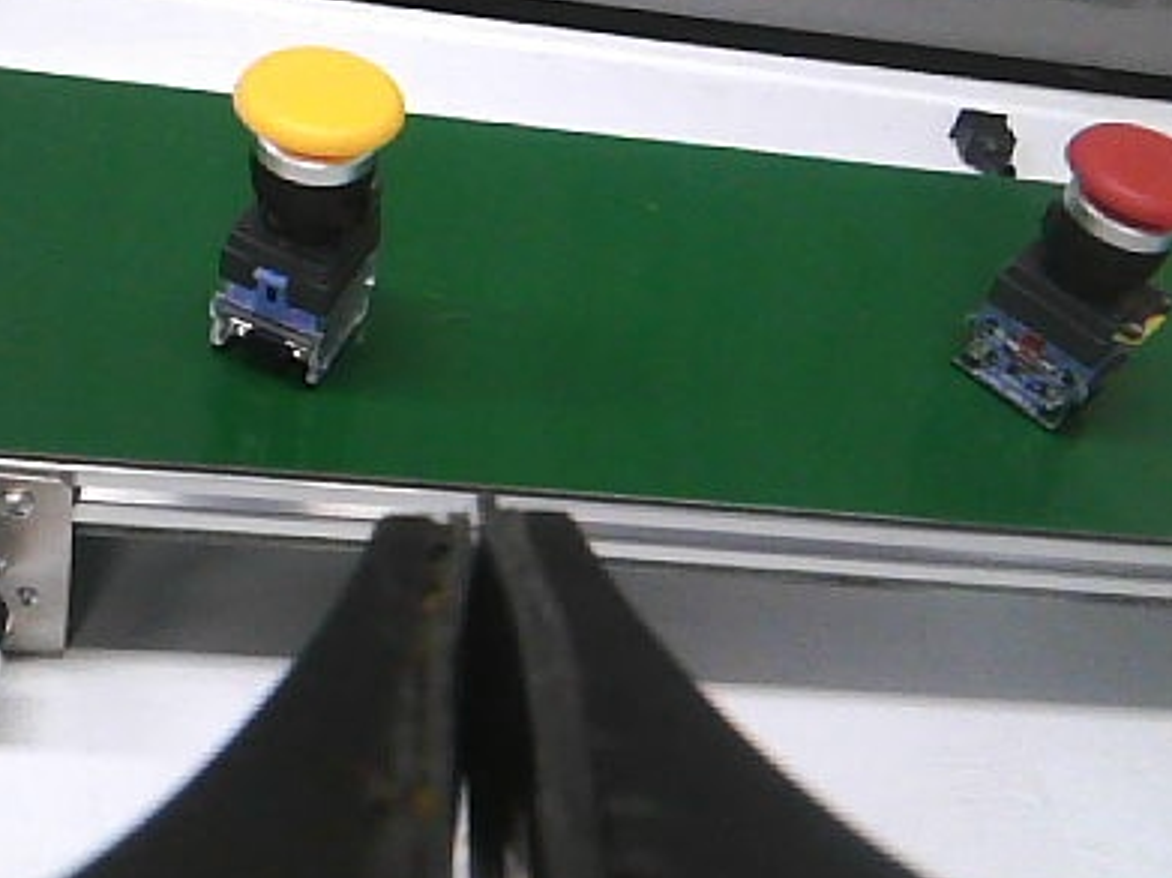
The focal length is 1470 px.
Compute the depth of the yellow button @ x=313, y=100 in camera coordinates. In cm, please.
Roughly 32.7 cm from the viewpoint.
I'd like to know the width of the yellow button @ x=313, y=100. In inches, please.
My estimate is 1.5 in.
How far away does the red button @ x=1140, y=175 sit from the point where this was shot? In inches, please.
Estimated at 14.2 in.
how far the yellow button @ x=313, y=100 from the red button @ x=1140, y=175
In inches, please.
I get 8.0 in.
